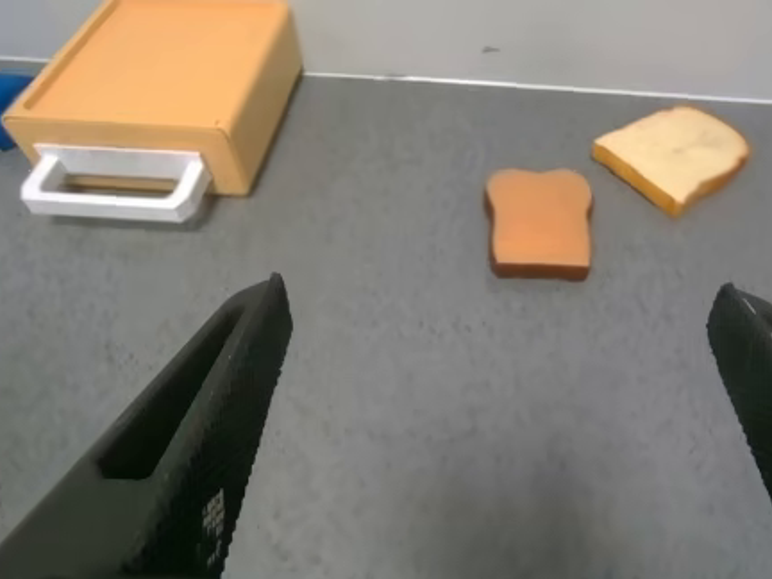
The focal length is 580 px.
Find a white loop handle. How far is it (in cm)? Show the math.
Pixel: (63, 159)
Edges: (28, 179), (206, 188)
Size in the image = sqrt((206 - 28)^2 + (188 - 179)^2) = 178 px
Actual size ≈ 15.1 cm
Depth = focal length * actual size / size in the image = 580 * 15.1 / 178 = 49.2 cm
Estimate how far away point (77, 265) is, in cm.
49.3
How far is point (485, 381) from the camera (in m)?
0.43
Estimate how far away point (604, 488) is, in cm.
38.8
